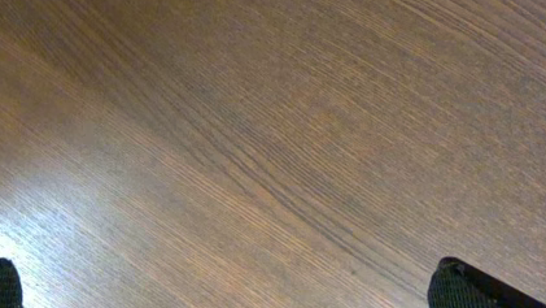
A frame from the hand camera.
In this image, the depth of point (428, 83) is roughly 29.2 cm.
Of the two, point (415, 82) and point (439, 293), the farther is point (415, 82).
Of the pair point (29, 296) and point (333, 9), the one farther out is point (29, 296).
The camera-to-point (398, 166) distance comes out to 30.1 cm.
